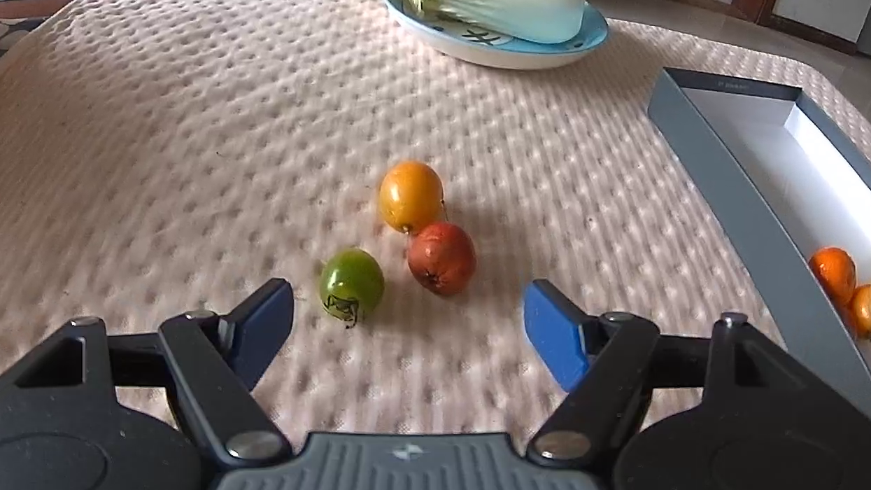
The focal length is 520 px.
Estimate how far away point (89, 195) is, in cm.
25.2
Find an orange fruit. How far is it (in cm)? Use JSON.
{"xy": [409, 197], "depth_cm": 24.8}
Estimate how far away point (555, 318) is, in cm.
11.7
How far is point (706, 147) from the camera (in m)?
0.303
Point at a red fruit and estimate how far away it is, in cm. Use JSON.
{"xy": [440, 254], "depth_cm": 22.2}
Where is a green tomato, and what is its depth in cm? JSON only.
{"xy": [350, 283], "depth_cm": 20.9}
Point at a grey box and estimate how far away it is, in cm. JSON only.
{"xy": [786, 185], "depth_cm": 32.6}
